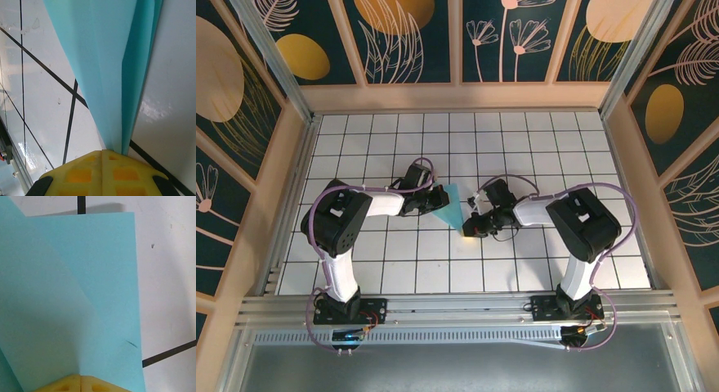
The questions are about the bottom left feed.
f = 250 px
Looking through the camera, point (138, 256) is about 5 inches away.
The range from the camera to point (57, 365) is 3 inches.
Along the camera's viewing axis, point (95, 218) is 4 inches out.
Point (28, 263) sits 3 inches from the camera.
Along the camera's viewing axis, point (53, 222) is 3 inches out.
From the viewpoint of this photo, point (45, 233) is 3 inches away.
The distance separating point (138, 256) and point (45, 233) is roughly 2 inches.
